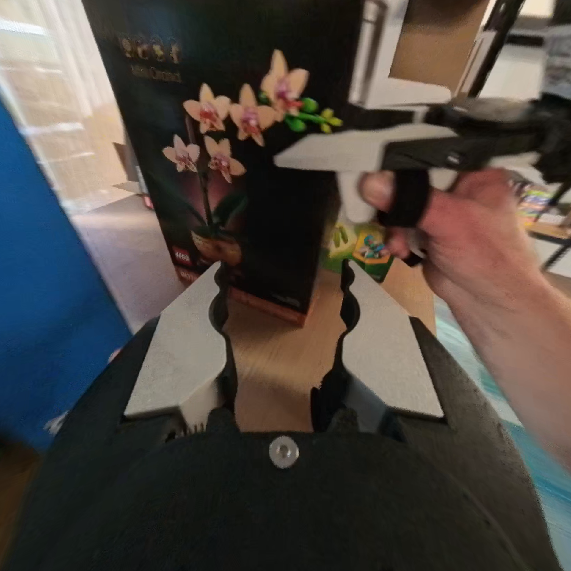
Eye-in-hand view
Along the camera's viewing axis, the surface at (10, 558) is 40 millimeters out.
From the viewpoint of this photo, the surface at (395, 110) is 178 millimeters away.
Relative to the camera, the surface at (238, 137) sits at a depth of 173 millimeters.
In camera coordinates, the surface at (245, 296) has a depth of 294 millimeters.
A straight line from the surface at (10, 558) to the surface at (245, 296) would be 256 millimeters long.
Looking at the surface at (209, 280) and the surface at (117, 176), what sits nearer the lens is the surface at (209, 280).
